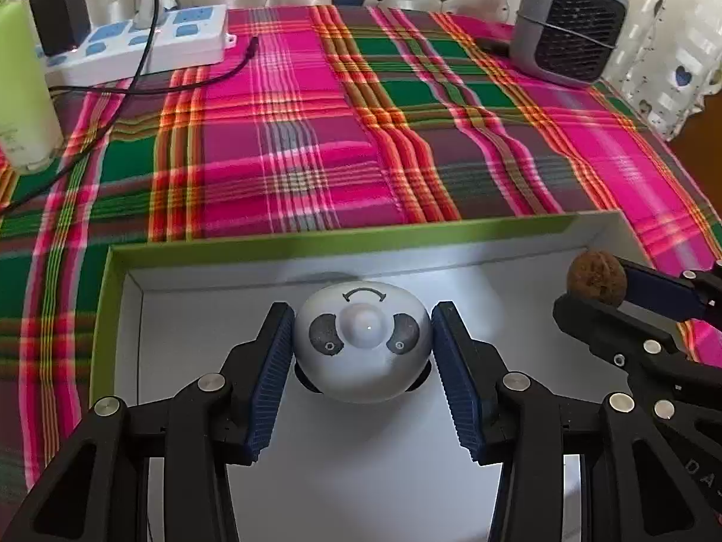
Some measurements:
Width of the grey panda-faced ball please. Measure in millimetres. No need to be exact. Number only.
Answer:
43
Who's farther from the camera here, the white power strip located at x=192, y=35 or the grey panda-faced ball?
Answer:
white power strip
